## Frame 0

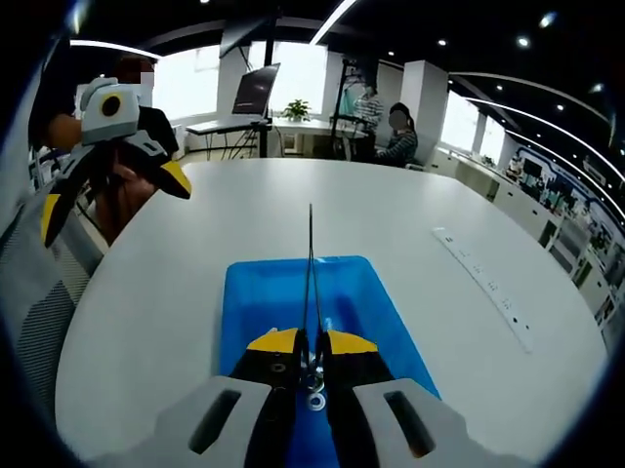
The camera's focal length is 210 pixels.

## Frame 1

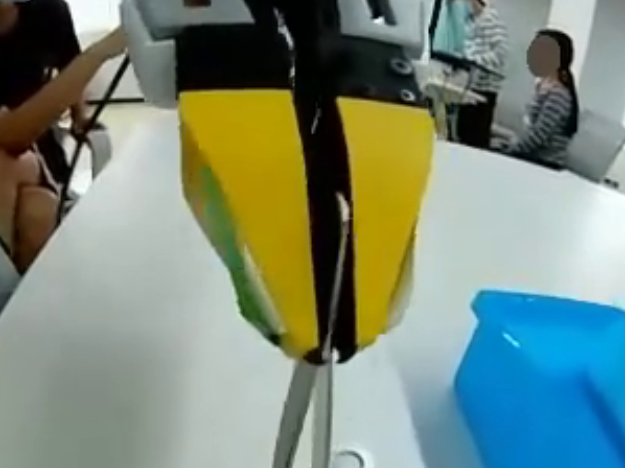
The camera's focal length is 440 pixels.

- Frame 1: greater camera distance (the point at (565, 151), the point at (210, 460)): the point at (565, 151)
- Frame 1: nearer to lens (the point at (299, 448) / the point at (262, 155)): the point at (262, 155)
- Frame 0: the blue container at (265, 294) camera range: 0.18 meters
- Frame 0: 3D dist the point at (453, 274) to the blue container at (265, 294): 0.26 meters
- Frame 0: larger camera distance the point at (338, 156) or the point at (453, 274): the point at (338, 156)
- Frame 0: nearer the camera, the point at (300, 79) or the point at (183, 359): the point at (183, 359)
